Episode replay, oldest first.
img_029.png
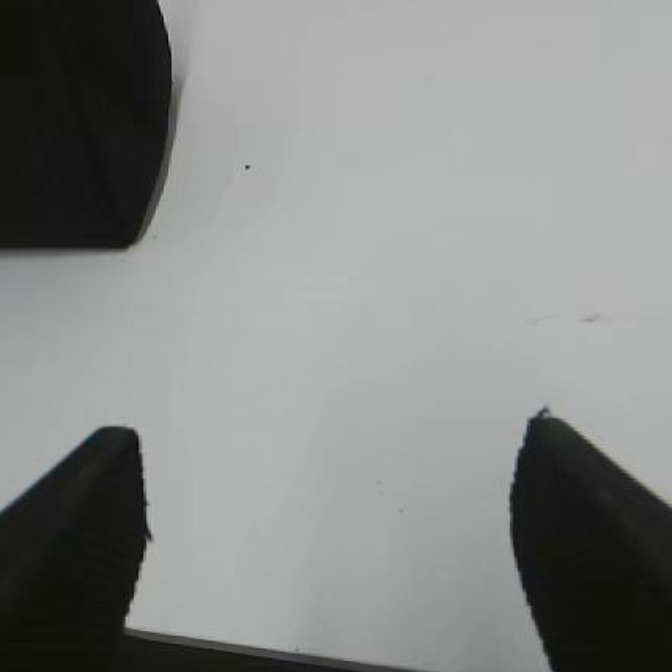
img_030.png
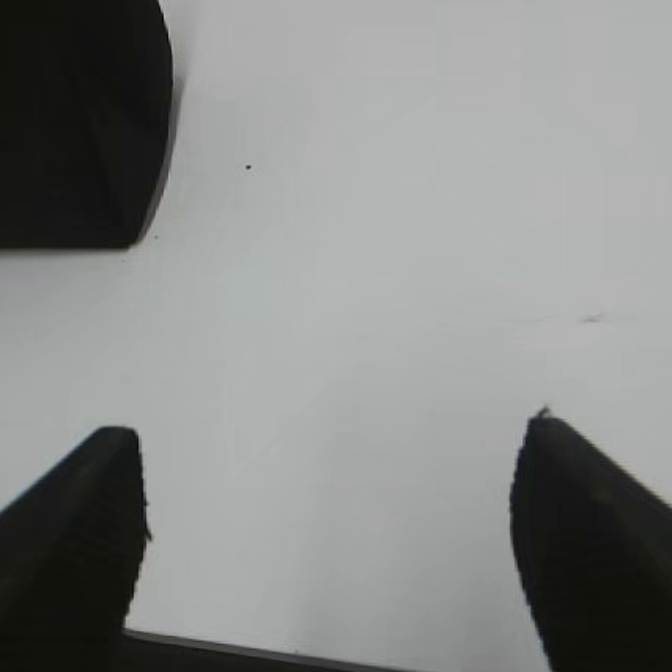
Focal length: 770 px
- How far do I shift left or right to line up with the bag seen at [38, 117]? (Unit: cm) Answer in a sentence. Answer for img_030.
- The side-to-side move that centers the gripper on the bag seen at [38, 117] is 13.1 centimetres left.
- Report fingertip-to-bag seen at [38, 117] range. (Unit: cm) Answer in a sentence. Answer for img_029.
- The gap between the jaw tips and the bag seen at [38, 117] is about 30.5 centimetres.
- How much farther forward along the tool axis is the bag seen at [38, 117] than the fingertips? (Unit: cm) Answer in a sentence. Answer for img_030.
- The fingertips would come level with the bag seen at [38, 117] after a forward move of 27.5 centimetres.
